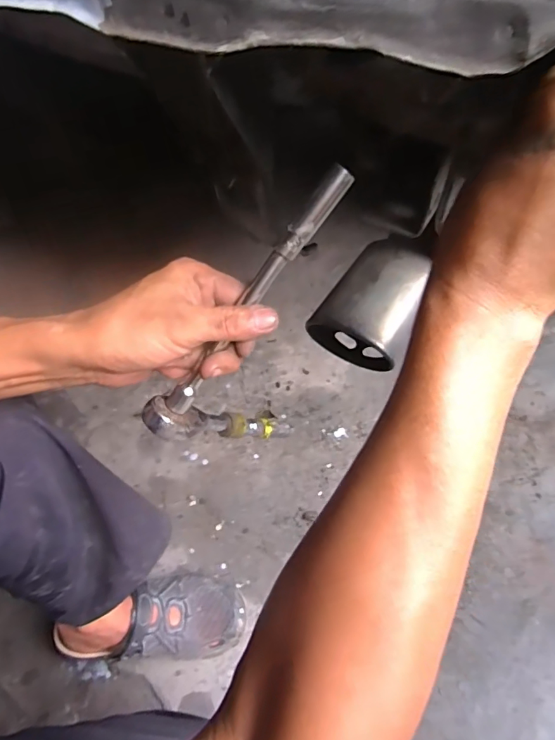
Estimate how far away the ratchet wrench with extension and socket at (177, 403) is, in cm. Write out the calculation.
Endpoints: (354, 180), (154, 434)
Physical size ≈ 25.0 cm
Apparent size = √((354 − 154)² + (434 − 180)²) = 323 px
Focal length ≈ 460 px
Depth = focal length × physical size / apparent size = 460 × 25.0 / 323 = 35.6 cm
